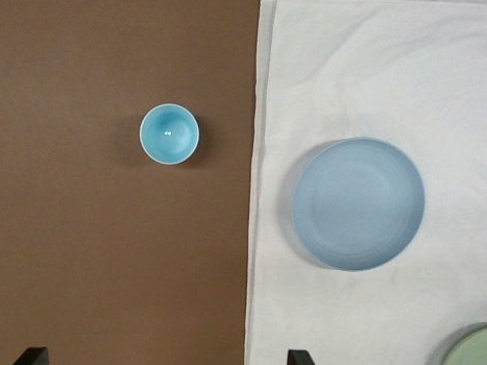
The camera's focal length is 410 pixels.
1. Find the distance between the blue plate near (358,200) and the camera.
23.9 in
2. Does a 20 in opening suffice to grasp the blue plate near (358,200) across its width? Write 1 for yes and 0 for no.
1
